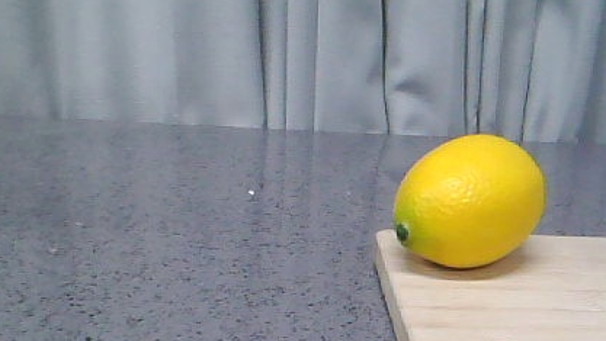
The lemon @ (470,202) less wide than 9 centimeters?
yes
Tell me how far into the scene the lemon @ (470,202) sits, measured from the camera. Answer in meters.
approx. 0.348 meters
